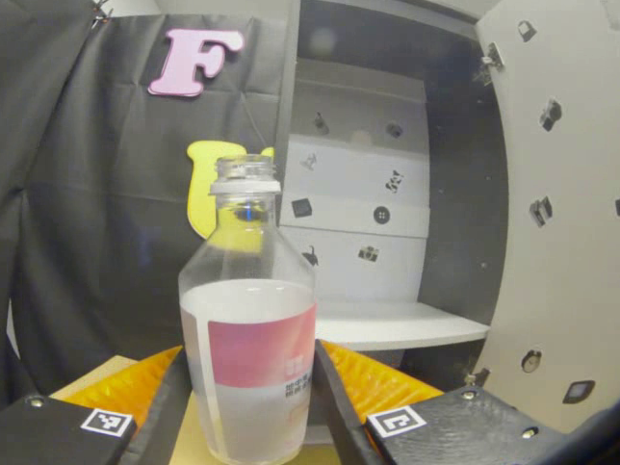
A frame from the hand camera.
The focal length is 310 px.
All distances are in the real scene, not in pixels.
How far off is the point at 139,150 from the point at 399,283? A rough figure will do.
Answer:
85 cm
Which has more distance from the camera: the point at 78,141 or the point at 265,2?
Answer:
The more distant is the point at 265,2.
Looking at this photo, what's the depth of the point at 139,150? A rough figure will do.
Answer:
80 cm from the camera.
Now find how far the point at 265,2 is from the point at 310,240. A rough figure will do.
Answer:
They're about 268 cm apart.
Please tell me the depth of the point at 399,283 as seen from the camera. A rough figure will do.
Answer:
Close to 72 cm.
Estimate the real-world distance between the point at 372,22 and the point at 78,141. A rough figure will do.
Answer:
They're about 94 cm apart.
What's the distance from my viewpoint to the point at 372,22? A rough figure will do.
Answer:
49 cm or so.
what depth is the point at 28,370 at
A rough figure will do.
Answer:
67 cm.
